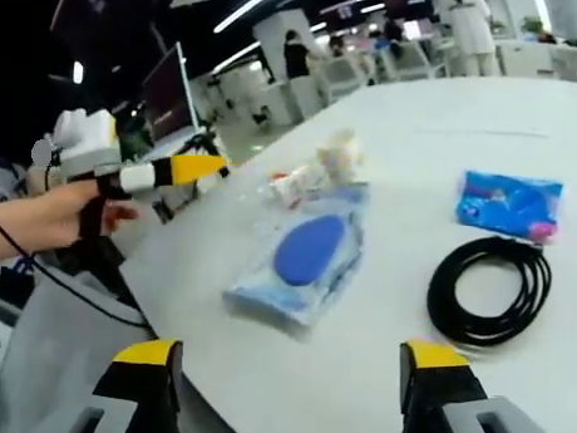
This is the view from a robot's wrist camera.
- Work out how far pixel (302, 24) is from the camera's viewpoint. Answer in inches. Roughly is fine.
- Approx. 158 in.
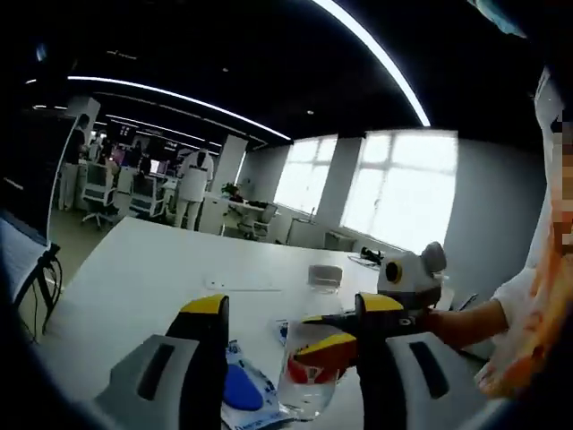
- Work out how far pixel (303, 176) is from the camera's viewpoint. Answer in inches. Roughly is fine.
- Approx. 173 in.
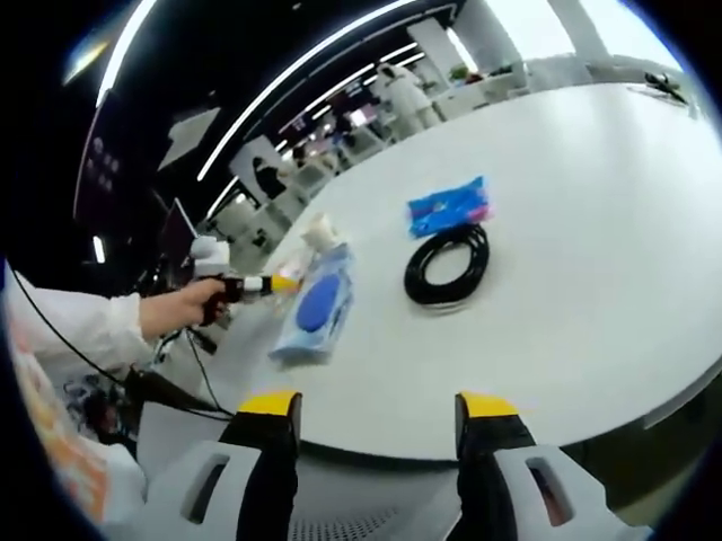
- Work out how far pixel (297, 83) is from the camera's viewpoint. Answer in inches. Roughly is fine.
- Approx. 145 in.
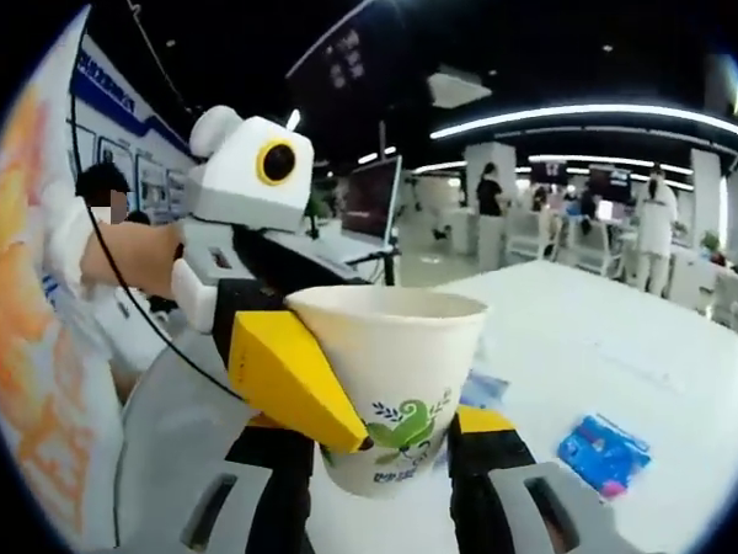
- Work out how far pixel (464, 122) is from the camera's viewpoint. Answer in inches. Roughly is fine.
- Approx. 154 in.
